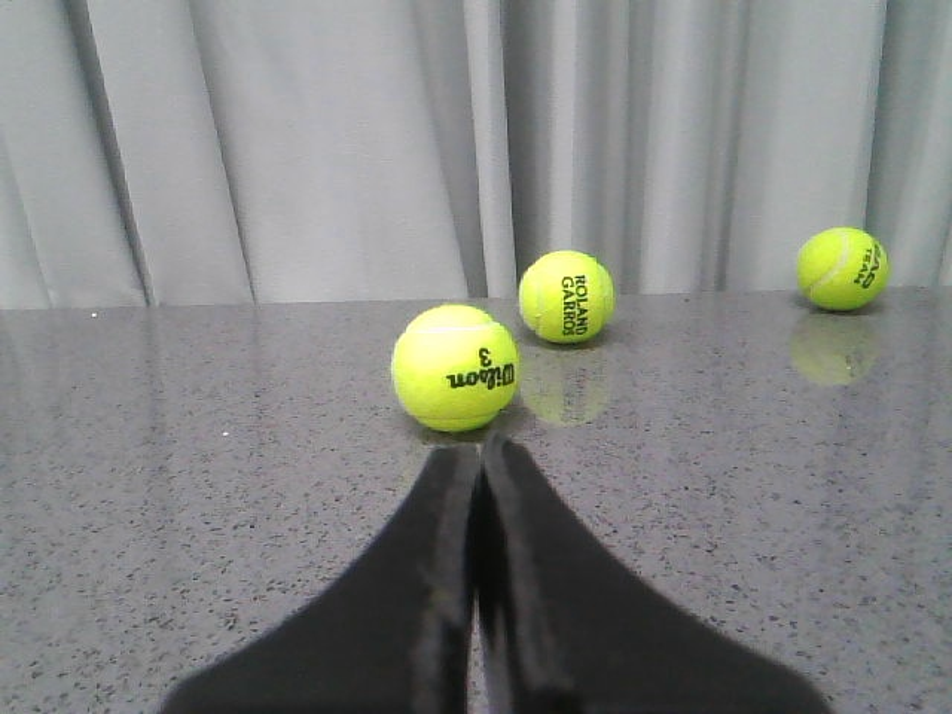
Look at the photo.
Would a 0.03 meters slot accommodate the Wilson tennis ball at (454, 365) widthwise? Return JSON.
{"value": false}

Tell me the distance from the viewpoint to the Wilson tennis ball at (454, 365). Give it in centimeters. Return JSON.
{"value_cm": 36.3}

